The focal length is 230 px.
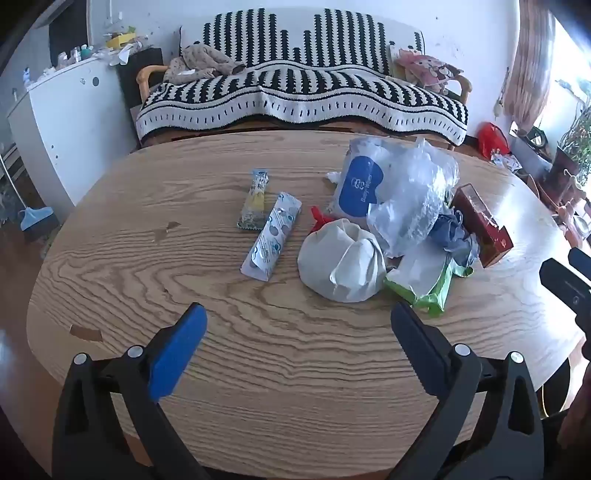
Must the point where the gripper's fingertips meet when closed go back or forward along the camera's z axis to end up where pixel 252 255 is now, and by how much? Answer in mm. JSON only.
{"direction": "forward", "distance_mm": 65}

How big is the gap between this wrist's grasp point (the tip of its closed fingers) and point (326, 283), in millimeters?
64

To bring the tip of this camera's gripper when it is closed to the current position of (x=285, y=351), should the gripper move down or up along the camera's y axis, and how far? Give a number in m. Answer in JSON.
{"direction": "down", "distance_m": 0.058}

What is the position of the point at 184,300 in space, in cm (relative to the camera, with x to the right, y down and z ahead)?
(-11.1, 6.0, 19.9)

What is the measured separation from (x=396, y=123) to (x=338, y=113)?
0.266 m

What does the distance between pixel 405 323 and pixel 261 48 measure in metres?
1.473

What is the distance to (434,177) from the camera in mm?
177

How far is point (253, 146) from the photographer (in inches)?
15.54

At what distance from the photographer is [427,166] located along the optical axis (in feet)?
0.601

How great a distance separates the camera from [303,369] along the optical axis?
0.533ft

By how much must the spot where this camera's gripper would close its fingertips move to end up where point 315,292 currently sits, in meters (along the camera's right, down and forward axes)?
(0.018, 0.015, 0.078)

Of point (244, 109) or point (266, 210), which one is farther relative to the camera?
point (244, 109)

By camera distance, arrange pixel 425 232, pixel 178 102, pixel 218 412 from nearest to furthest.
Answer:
pixel 218 412 → pixel 425 232 → pixel 178 102

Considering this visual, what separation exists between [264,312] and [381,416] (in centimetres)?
14.0

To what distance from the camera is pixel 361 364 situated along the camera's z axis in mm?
164

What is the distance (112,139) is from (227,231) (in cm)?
148.4

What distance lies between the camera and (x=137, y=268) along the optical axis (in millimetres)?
220

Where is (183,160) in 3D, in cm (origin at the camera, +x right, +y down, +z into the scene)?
(-21.2, -14.9, 37.2)

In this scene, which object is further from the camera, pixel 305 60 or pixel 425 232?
pixel 305 60

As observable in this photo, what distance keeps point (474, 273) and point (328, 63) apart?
1.339 meters

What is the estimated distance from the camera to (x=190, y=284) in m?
0.211

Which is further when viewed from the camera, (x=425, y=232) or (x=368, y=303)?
(x=368, y=303)

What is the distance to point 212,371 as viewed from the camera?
157 mm

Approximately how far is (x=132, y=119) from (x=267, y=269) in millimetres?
1744

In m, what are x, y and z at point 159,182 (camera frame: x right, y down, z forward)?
(-0.233, -0.097, 0.329)

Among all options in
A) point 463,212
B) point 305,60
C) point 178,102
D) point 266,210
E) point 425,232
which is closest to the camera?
point 425,232

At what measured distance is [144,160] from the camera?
39.2 cm
